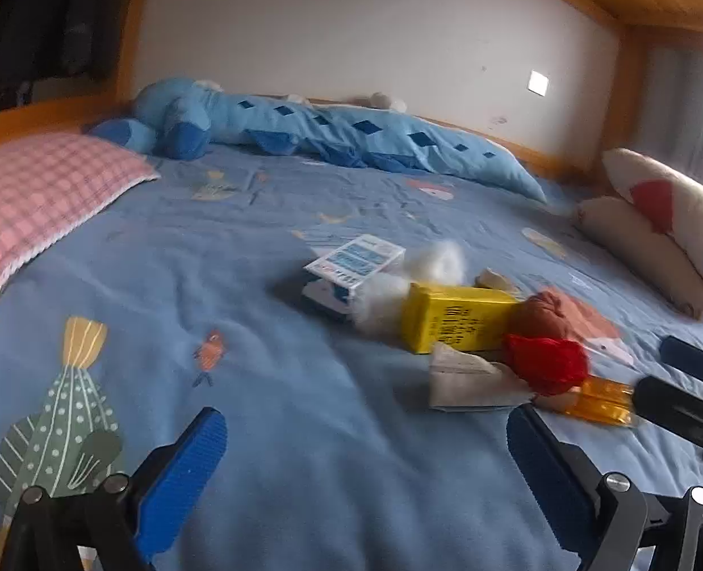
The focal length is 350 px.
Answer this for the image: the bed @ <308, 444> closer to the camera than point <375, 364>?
yep
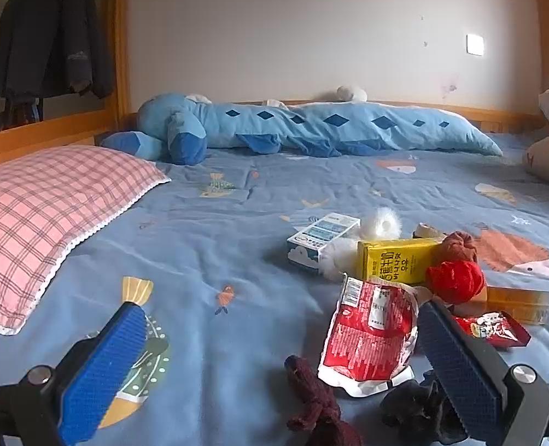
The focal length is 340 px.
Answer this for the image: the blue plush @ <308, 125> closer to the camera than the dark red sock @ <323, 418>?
nope
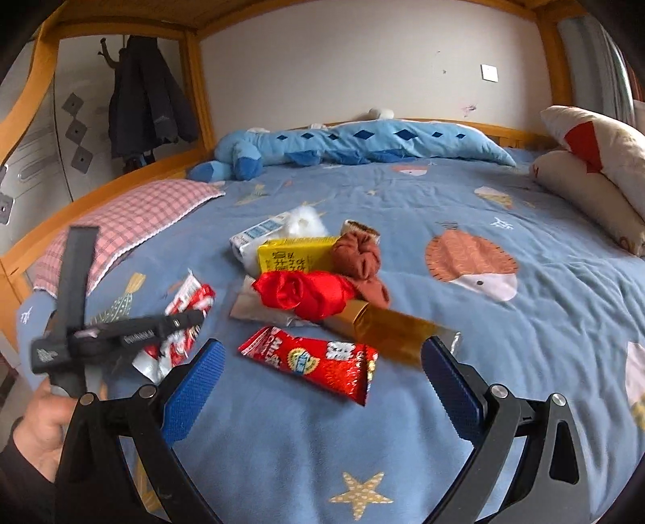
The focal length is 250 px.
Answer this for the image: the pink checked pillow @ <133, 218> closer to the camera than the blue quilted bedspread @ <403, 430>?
nope
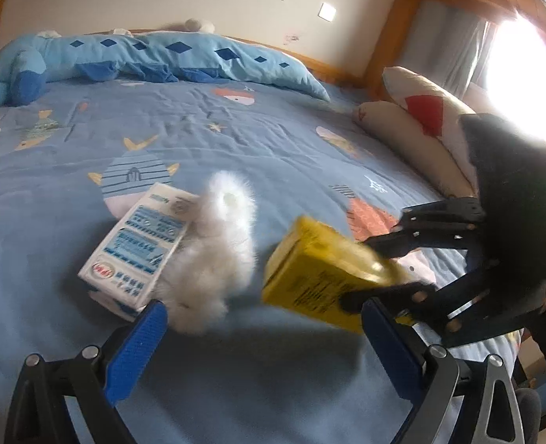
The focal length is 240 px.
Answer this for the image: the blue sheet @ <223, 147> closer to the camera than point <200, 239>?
nope
